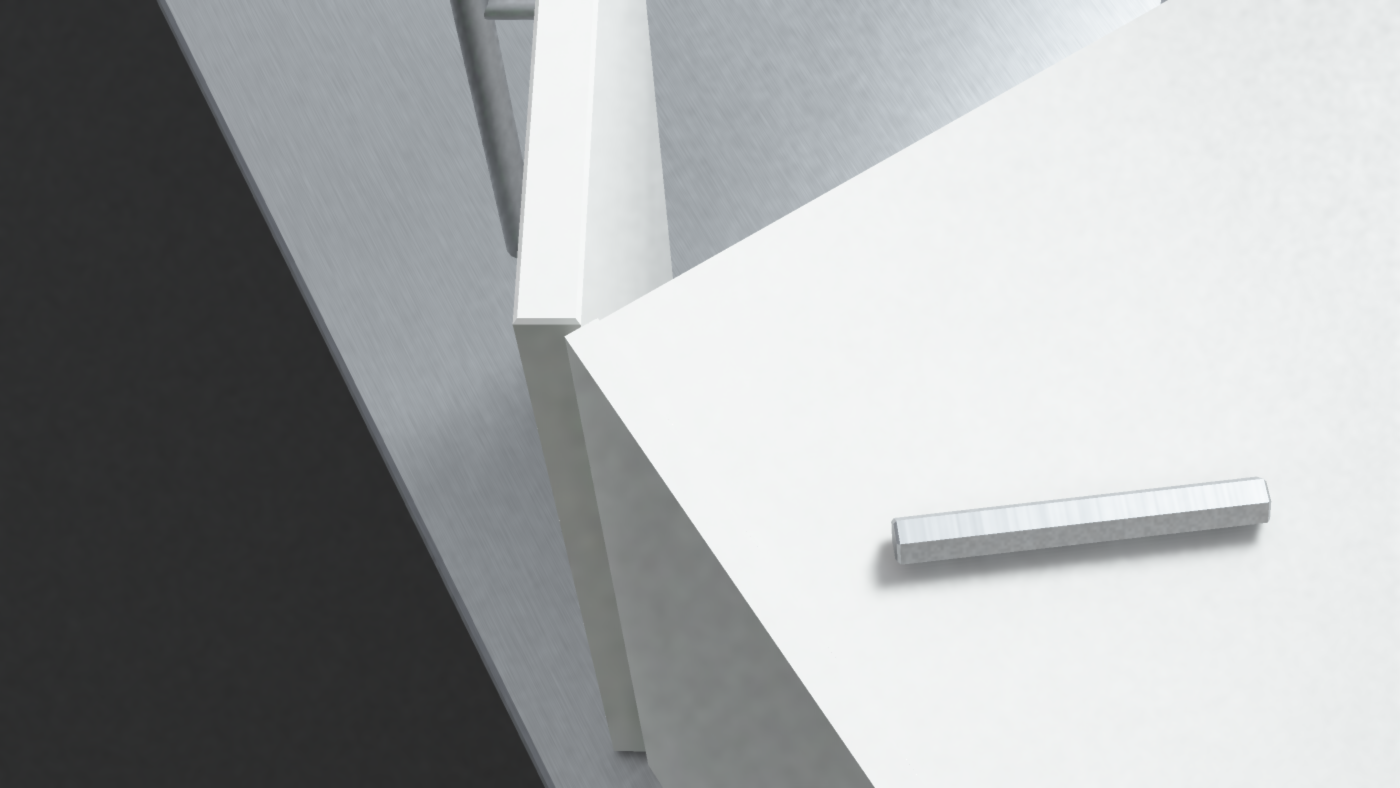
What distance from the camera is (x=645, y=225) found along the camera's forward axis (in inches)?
25.16

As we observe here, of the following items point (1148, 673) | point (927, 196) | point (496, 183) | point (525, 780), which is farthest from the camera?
point (525, 780)

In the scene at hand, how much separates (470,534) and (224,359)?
787 mm

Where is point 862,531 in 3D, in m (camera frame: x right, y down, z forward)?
(0.031, 0.027, 0.425)

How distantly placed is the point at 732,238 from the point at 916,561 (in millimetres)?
388

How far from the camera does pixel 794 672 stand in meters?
0.41

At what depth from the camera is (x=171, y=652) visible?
54.94 inches

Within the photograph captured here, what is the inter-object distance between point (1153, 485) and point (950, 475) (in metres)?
0.04

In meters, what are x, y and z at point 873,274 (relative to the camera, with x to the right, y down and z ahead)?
(0.036, -0.025, 0.450)

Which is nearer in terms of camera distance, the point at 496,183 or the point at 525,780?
the point at 496,183

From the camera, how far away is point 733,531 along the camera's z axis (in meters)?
0.42

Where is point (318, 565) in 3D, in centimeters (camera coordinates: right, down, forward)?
(-24.7, 11.1, 141.9)

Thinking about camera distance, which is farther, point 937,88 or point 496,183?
point 937,88

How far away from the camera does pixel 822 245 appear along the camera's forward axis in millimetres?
454

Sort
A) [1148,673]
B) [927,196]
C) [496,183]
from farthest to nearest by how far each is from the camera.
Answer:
[496,183], [927,196], [1148,673]

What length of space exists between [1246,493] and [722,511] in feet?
0.33

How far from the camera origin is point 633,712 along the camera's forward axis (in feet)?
2.20

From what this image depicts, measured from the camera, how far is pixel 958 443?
0.43 metres

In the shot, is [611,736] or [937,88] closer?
[611,736]

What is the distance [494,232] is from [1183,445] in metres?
0.41

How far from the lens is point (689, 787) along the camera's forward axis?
2.107ft

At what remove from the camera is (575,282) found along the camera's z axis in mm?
452

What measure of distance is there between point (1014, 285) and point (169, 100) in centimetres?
123.8
